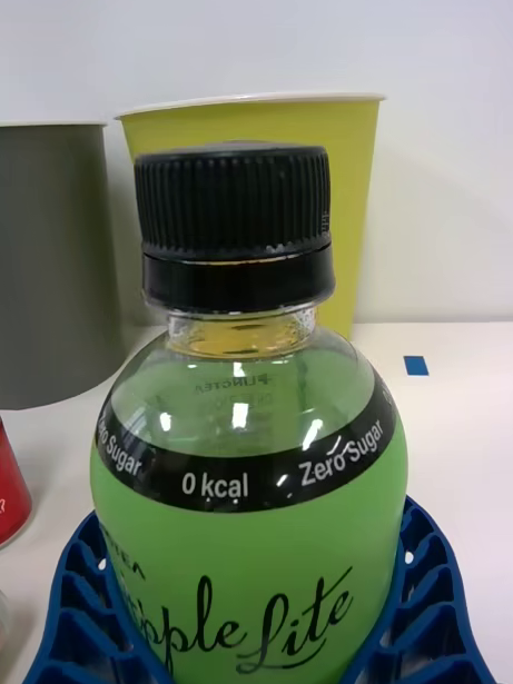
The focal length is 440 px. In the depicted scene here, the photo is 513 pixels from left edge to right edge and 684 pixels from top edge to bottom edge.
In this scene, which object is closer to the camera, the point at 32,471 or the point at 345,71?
the point at 32,471

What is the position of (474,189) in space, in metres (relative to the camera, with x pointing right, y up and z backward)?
(0.215, 0.150, -0.426)

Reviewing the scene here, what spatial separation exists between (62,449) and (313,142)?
11.19 inches

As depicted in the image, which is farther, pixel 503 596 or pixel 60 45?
pixel 60 45

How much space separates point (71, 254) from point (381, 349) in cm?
30.5

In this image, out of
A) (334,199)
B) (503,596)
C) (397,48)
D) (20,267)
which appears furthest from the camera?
(397,48)

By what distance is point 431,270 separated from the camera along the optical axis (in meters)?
0.469

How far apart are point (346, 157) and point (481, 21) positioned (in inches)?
8.28

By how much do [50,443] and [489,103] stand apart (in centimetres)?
48.0

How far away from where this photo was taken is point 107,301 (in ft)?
1.361

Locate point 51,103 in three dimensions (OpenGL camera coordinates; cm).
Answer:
(-20.5, 23.8, -43.2)

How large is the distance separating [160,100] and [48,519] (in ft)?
1.246

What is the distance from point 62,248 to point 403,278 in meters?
0.341

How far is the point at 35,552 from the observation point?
0.252 meters

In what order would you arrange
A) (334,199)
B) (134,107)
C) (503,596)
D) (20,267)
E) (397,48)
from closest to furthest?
(503,596), (334,199), (20,267), (397,48), (134,107)

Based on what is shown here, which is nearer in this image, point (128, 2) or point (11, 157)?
point (11, 157)

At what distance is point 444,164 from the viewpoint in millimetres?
419

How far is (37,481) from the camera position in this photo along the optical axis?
1.004ft

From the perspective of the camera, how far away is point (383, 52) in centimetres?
38.3

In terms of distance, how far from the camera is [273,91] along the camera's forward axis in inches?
16.03

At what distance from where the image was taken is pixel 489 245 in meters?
0.449

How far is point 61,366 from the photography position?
390 millimetres

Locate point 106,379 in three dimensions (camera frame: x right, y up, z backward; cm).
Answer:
(-14.8, -3.7, -43.0)
